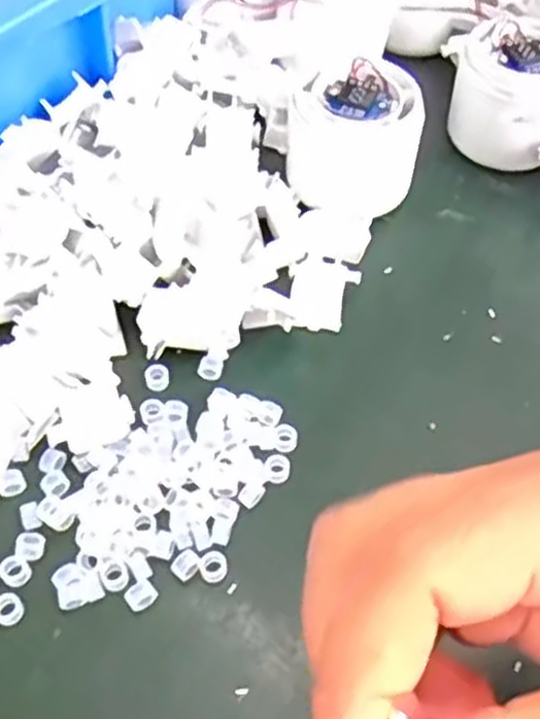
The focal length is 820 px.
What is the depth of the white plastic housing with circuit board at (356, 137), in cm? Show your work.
Endpoints: (361, 57), (361, 216)
True size ≈ 7.1 cm
Size in the image = 216 − 57 = 159 px
Depth = focal length × true size ÷ size in the image = 820 × 7.1 ÷ 159 = 36.6 cm
